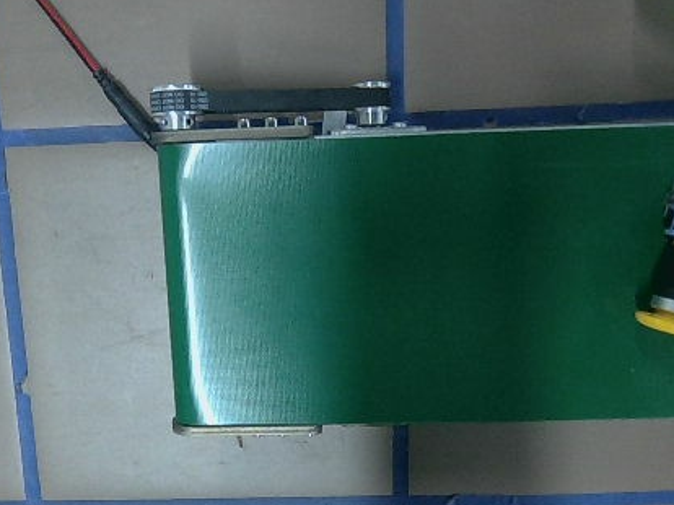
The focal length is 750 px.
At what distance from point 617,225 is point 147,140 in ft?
0.844

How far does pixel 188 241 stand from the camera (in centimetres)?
38.1

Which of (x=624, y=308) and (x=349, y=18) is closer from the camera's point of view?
(x=624, y=308)

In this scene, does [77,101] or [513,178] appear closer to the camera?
[513,178]

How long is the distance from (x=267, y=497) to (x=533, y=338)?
202 mm

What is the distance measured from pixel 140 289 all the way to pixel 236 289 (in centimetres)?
9.9

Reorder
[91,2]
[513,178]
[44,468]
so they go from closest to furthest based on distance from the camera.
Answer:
1. [513,178]
2. [91,2]
3. [44,468]

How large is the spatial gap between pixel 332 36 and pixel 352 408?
209 millimetres

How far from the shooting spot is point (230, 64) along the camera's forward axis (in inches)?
17.30

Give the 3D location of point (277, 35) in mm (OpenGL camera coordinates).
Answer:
(-34, 123, -438)

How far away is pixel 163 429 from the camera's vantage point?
0.468 m

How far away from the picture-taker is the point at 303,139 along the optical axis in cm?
37.7

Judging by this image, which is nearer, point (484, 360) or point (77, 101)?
point (484, 360)

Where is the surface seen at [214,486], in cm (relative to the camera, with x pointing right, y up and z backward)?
(-7.9, -15.1, -47.4)

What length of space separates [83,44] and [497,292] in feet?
0.886

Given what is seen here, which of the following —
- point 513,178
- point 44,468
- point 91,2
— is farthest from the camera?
point 44,468

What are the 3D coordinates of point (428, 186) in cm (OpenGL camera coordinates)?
(4.5, 3.2, -38.1)

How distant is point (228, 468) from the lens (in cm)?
47.3

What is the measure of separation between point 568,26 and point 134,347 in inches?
12.38

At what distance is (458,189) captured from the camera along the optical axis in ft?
1.253

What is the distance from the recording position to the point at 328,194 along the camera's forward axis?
0.380 m

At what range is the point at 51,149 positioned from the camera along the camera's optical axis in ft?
1.452

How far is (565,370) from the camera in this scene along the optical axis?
0.394m
